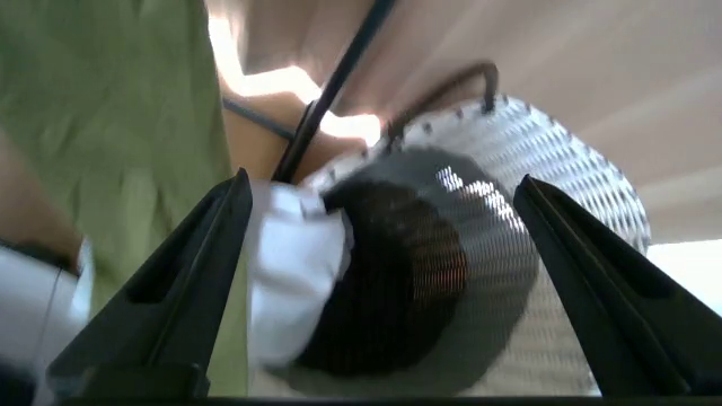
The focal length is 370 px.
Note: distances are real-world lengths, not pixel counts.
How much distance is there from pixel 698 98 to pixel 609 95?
0.11m

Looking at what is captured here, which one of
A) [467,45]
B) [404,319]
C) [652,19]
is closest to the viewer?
[652,19]

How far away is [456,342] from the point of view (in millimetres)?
568

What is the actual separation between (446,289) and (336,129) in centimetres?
41.5

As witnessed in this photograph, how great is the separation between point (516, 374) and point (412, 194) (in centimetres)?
37.2

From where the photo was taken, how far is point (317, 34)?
653 millimetres

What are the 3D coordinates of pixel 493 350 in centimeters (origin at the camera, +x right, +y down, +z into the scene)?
(18.8, 20.0, 49.7)

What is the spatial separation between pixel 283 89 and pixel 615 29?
58.5cm

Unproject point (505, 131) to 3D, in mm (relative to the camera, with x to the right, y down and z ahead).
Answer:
(200, -99, 486)

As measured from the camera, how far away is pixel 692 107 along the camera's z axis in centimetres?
51.7

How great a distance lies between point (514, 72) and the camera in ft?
1.84

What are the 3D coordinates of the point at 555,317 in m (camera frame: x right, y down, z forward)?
(0.257, 0.146, 0.466)

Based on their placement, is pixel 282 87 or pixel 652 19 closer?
pixel 652 19

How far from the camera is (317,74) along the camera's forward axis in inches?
29.60

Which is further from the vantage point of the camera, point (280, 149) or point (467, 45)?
point (280, 149)

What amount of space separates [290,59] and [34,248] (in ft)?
1.82

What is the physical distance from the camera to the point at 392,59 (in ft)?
2.03

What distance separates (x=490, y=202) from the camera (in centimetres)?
63.8

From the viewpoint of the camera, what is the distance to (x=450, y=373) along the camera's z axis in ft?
1.64

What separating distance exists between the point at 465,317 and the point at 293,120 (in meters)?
0.52

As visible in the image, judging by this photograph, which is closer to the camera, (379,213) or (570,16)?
(570,16)

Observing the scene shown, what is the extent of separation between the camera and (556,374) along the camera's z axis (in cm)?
39.1

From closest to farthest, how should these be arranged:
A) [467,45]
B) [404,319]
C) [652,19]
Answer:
[652,19] → [467,45] → [404,319]
